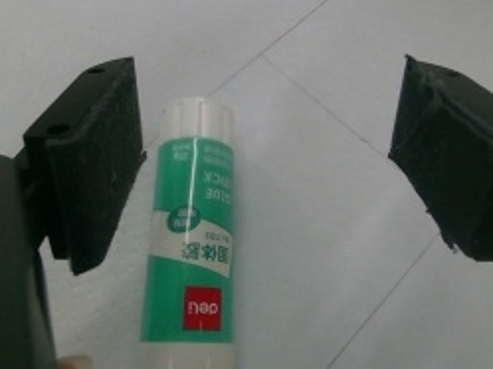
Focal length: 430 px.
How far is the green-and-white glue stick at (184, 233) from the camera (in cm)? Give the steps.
Physical span ≈ 2.2 cm
Edges: (151, 233), (230, 233)
Span in the image = 230 - 151 = 79 px
Depth = focal length * physical span / span in the image = 430 * 2.2 / 79 = 12.0 cm
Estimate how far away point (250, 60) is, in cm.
17.3
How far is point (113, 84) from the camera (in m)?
0.098
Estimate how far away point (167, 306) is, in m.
0.110
